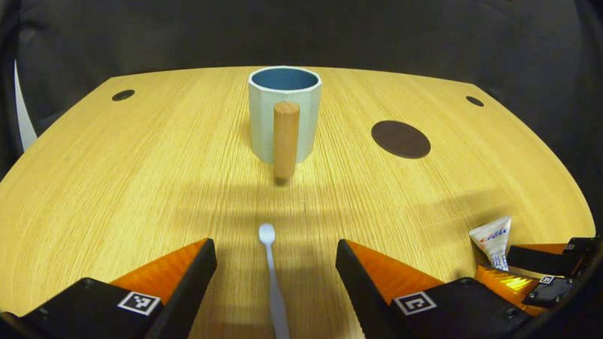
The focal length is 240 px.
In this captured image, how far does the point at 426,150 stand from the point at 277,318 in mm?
302

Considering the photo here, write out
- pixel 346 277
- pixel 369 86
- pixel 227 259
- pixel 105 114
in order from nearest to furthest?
pixel 346 277, pixel 227 259, pixel 105 114, pixel 369 86

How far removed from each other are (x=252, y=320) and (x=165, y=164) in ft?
0.720

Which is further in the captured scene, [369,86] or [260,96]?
[369,86]

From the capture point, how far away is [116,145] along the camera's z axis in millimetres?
269

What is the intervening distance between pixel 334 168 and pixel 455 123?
0.301 meters

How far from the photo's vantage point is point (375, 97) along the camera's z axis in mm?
428

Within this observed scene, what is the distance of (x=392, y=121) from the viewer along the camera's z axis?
1.194 feet

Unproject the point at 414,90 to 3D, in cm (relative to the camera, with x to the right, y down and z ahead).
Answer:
(26.3, -19.4, 47.4)

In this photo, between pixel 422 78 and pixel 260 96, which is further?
pixel 422 78

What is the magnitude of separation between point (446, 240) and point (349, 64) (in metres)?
0.531

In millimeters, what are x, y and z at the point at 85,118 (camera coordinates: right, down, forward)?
(-427, -102, 319)

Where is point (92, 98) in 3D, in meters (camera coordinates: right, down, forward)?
(-0.496, -0.177, 0.381)

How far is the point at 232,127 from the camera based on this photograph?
322 millimetres

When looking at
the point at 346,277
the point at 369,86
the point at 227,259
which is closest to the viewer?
the point at 346,277

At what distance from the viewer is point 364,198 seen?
0.806 ft

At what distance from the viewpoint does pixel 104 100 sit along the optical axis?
0.371 meters

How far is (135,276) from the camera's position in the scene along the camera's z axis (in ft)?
0.280

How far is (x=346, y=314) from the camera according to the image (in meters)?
0.154

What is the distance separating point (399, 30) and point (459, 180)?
443 millimetres

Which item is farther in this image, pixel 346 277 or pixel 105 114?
pixel 105 114

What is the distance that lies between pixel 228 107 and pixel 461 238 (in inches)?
15.39

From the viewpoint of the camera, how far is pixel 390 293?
0.291 ft
